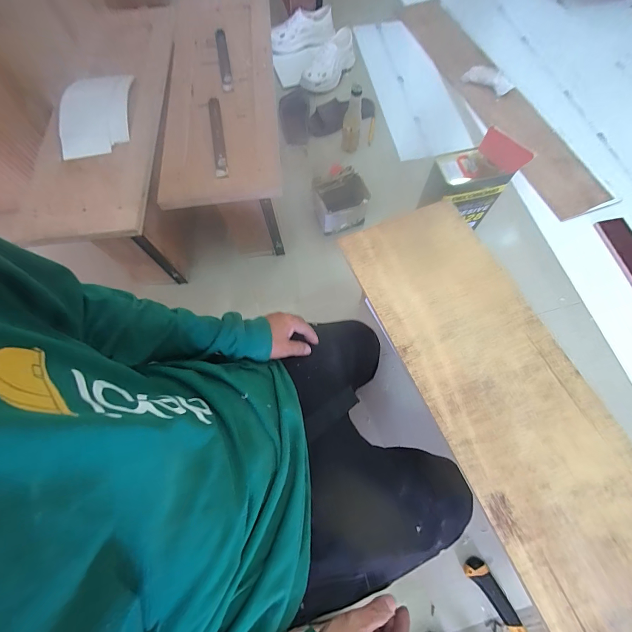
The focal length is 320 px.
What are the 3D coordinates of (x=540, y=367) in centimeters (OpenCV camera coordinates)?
(35.4, 8.1, 50.8)

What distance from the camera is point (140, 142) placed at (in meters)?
0.674

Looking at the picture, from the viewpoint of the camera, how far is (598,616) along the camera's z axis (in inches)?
15.49

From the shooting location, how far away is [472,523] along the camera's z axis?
0.653 metres

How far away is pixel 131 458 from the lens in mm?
248

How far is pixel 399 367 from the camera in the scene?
776mm

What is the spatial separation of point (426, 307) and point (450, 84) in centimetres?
101.9

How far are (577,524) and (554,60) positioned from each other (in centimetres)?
159.0

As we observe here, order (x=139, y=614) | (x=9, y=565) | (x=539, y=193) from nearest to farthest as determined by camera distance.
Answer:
(x=9, y=565) → (x=139, y=614) → (x=539, y=193)

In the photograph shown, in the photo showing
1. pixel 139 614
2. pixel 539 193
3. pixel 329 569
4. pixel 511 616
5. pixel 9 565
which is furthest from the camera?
pixel 539 193

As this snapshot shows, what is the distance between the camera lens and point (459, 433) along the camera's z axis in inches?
18.67

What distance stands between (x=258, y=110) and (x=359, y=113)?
12.54 inches

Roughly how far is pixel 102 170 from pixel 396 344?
2.231 ft

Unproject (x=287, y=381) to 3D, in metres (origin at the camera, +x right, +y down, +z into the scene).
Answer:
(-0.043, 0.101, 0.498)

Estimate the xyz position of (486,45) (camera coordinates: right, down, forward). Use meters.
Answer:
(0.678, -1.077, 1.290)

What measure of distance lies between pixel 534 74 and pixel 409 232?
1153mm

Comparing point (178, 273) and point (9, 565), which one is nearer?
point (9, 565)

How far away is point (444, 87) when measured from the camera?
3.725 feet

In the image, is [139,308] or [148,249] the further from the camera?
[148,249]

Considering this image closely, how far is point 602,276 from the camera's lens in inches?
34.06

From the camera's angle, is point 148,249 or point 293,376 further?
point 148,249

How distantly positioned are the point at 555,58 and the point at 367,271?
1.381m

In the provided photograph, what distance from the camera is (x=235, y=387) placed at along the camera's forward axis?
44.8 cm
